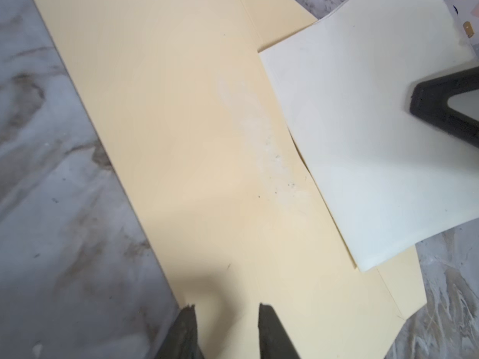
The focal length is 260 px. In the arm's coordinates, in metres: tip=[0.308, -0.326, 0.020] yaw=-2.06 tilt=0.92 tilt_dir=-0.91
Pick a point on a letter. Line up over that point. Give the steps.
Letter: pixel (382, 156)
Where the gripper would land: (213, 322)
Offset right in the image ≈ 0.089 m
Offset up in the image ≈ 0.073 m
Image right, in the arm's axes = (cos(yaw), sin(yaw)) = (cos(-2.06), sin(-2.06)) = (-0.470, -0.883)
Image up, in the arm's axes = (-sin(yaw), cos(yaw)) = (0.883, -0.470)
Move = offset right × image right + offset up × image up = 0.089 × (-0.470, -0.883) + 0.073 × (0.883, -0.470) = (0.023, -0.113) m
Goal = tip + move = (0.308, -0.326) + (0.023, -0.113) = (0.331, -0.439) m
Distance to move = √(0.023² + (-0.113)²) = 0.115 m
Already lined up (within 0.02 m)? 0.115 ≥ 0.02, so no
